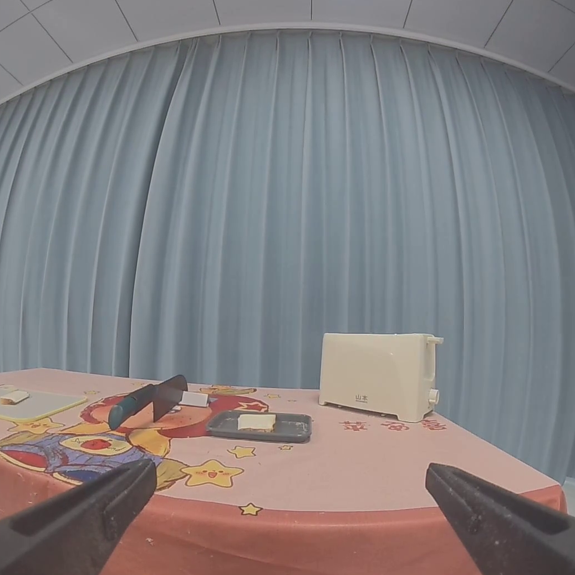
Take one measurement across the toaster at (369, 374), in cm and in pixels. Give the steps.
Physical span ≈ 23.1 cm
Endpoints: (320, 371), (434, 379)
Apparent span = √((434 - 320)² + (379 - 371)²) = 114 px
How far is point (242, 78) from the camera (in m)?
1.351
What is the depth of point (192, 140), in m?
1.330
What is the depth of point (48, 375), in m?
0.713
